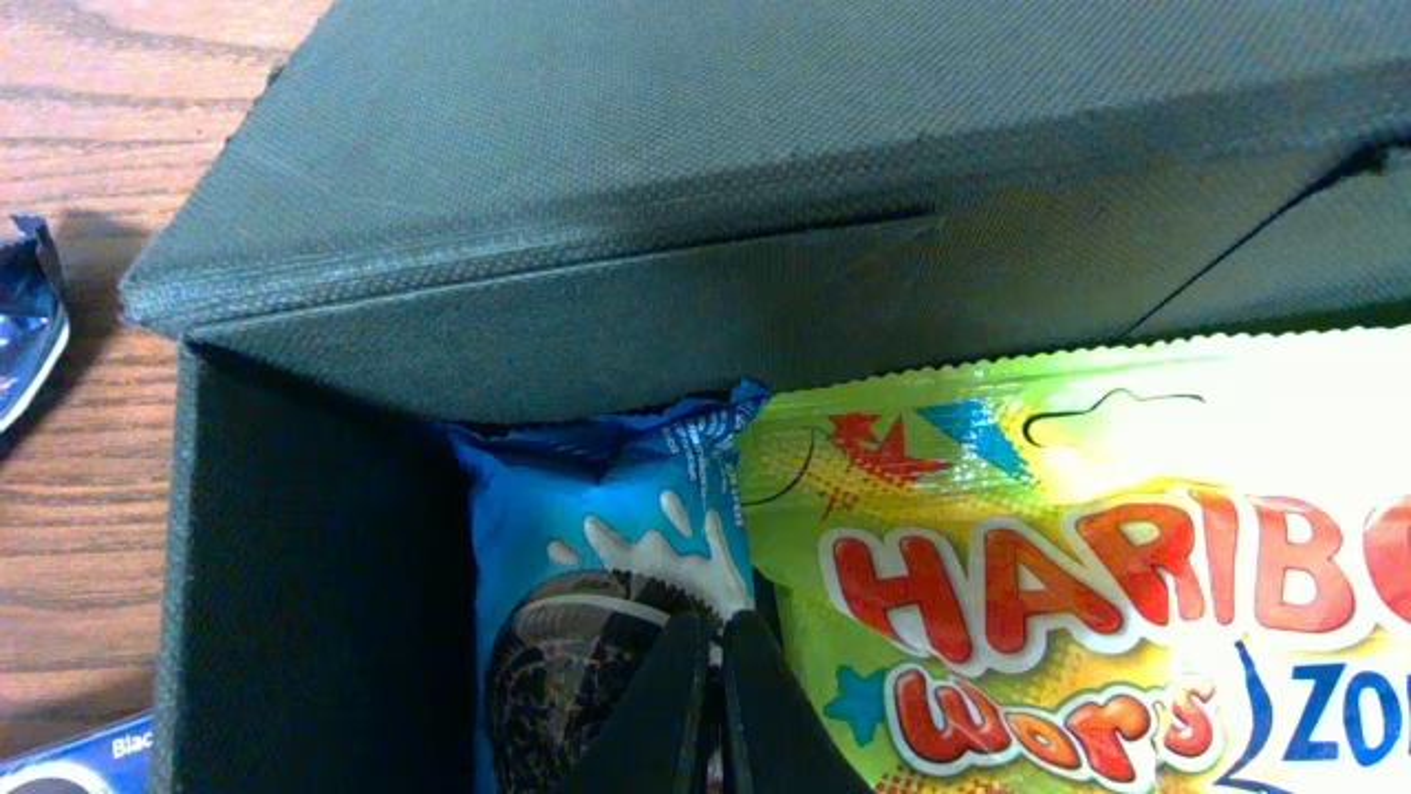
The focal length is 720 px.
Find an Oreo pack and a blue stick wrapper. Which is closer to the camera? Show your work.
Oreo pack: pixel (95, 764), depth ~ 11.7 cm
Blue stick wrapper: pixel (609, 543), depth ~ 9.3 cm
Depths: 9.3 < 11.7
Closer to the camera: blue stick wrapper
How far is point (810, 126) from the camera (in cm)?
7.0
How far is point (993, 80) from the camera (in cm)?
7.1
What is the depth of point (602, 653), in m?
0.088
